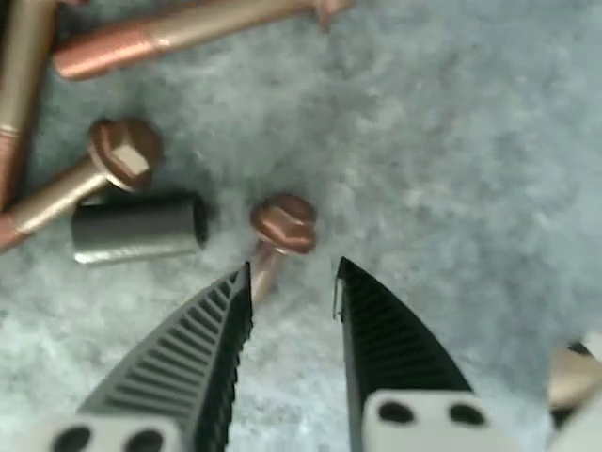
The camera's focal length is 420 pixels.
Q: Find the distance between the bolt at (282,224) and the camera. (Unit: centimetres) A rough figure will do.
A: I'd estimate 13 centimetres.
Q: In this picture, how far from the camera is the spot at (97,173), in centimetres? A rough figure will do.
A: Roughly 12 centimetres from the viewpoint.
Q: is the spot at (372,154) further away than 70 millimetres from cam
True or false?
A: True.
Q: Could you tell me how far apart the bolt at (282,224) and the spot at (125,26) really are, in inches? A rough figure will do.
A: Straight line: 3 inches.
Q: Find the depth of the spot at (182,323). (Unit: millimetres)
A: About 101 millimetres.
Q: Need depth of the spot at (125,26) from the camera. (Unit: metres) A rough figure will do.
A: 0.11 metres from the camera.
